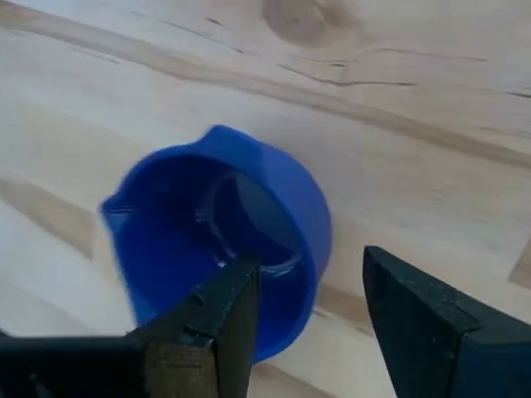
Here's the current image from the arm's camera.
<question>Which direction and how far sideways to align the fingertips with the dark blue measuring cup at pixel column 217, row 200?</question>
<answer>3.9 cm left.</answer>
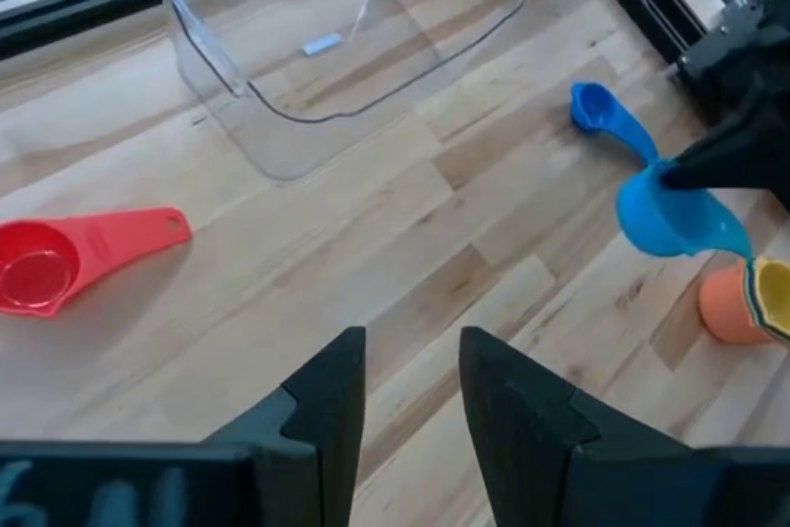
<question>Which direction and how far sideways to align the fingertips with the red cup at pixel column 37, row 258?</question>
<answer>23.4 cm left.</answer>
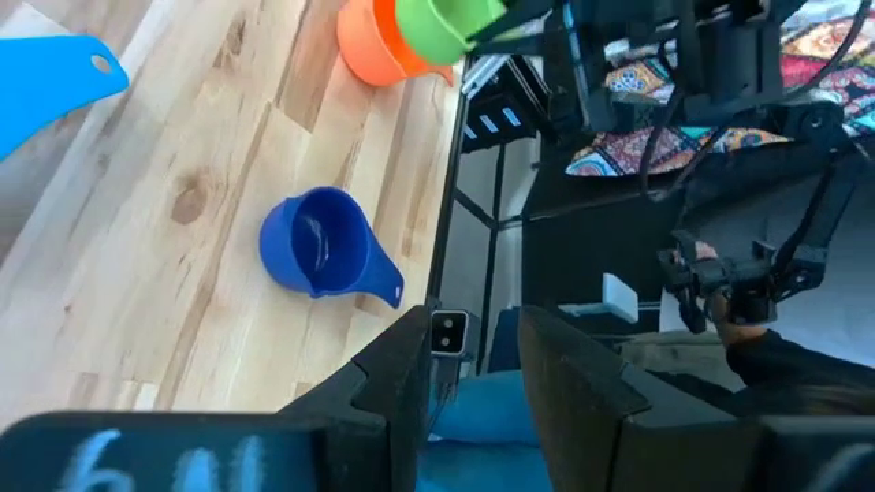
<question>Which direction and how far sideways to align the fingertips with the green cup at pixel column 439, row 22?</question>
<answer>1.2 cm left.</answer>
